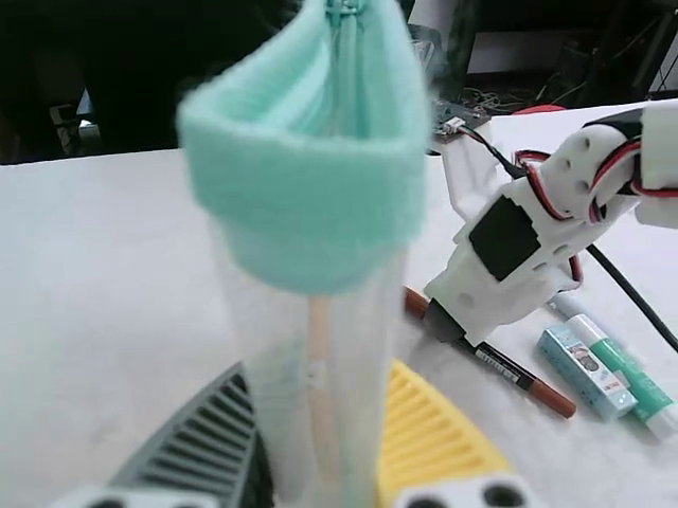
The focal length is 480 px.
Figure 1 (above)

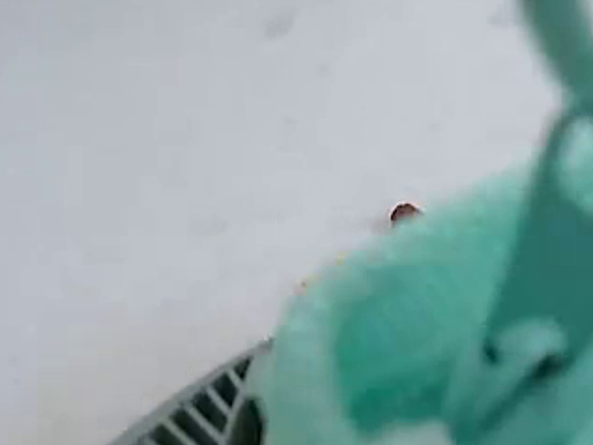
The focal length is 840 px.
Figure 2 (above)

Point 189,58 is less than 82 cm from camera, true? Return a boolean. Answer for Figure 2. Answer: true
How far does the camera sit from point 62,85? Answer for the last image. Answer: 36.6 cm
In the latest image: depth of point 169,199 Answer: 32.7 cm
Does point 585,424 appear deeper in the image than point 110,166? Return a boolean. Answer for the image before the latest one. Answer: false
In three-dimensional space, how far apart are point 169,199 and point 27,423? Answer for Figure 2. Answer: 9.6 cm
